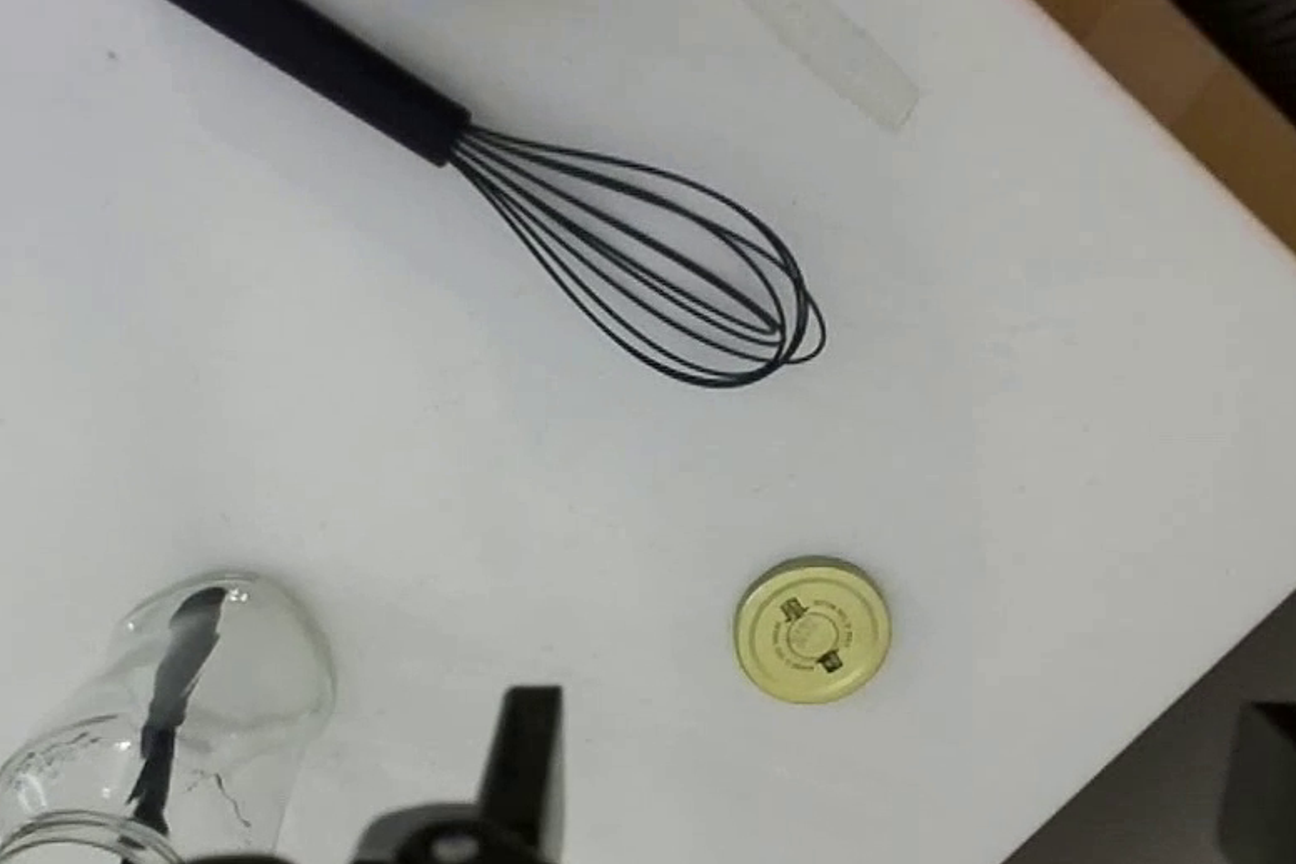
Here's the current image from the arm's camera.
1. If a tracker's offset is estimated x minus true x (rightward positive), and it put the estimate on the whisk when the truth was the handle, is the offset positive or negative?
Positive.
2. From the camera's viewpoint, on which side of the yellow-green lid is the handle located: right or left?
Left.
